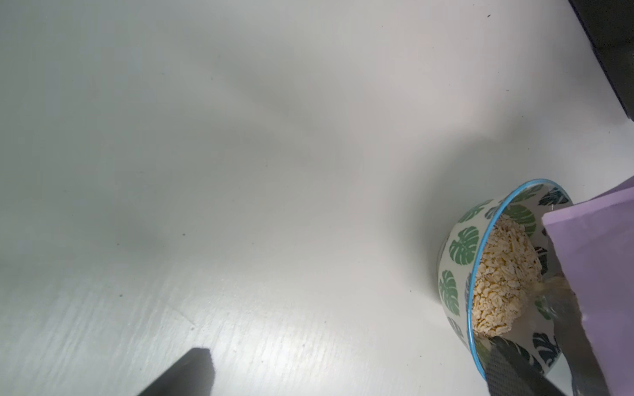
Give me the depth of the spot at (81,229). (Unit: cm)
12.6
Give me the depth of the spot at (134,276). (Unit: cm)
13.4
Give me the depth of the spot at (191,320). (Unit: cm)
14.4
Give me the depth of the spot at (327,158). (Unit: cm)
16.3
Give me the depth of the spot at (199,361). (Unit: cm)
9.3
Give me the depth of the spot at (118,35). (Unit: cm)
12.5
